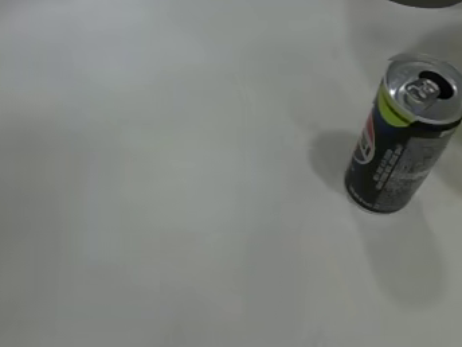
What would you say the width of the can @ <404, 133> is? It's about 5.0 cm across.
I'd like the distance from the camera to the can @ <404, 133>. It's roughly 29.9 cm from the lens.
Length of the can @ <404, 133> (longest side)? 10.9 cm.
